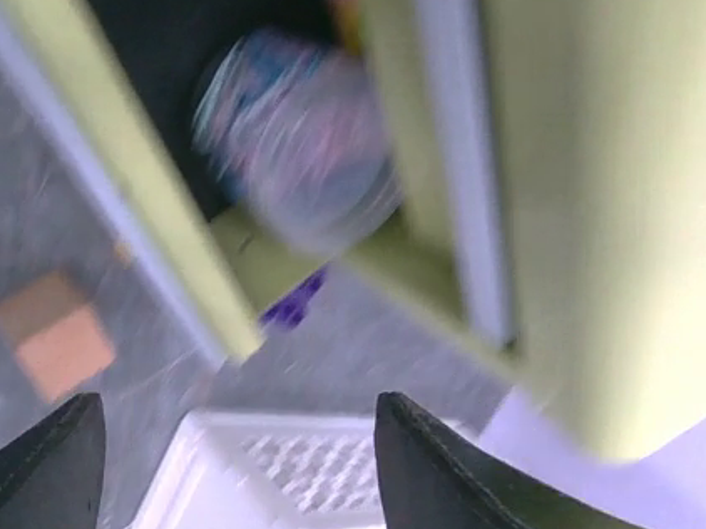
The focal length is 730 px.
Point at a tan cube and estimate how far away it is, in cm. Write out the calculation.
Pixel: (46, 318)
Edges: (15, 359), (94, 311)
Apparent size = sqrt((94 - 15)^2 + (359 - 311)^2) = 92 px
Actual size ≈ 3.1 cm
Depth = focal length * actual size / apparent size = 730 * 3.1 / 92 = 24.6 cm
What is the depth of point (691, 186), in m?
0.126
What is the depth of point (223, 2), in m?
0.231
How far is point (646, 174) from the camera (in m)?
0.123
